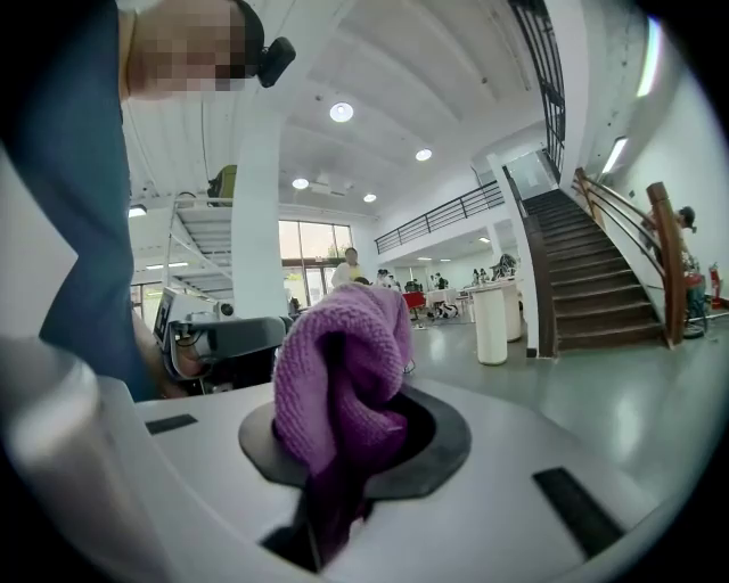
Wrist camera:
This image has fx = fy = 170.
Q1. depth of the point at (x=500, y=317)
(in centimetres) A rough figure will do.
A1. It's roughly 134 centimetres from the lens.

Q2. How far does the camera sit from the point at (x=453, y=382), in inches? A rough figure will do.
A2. Approximately 51 inches.

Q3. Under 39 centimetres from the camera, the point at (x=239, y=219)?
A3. No

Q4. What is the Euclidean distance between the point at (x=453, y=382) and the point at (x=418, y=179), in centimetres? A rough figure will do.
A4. approx 760 centimetres

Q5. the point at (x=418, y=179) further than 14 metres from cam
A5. No

